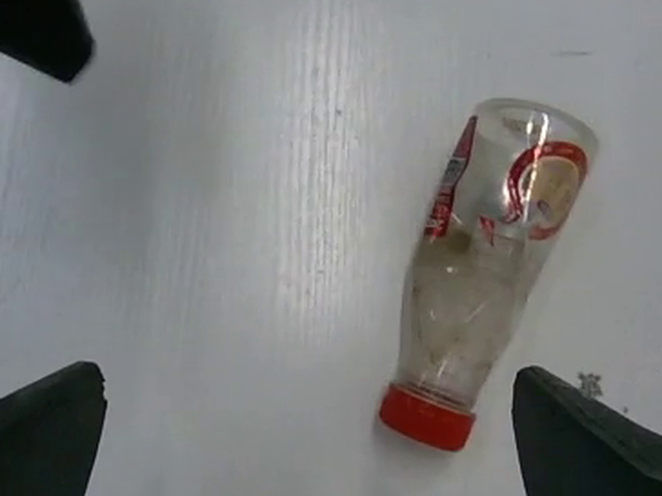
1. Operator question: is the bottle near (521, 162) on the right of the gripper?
yep
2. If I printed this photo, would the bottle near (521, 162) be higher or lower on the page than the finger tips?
higher
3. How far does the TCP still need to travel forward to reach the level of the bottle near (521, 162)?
140 mm
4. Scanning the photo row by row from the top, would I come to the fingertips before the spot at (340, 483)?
yep
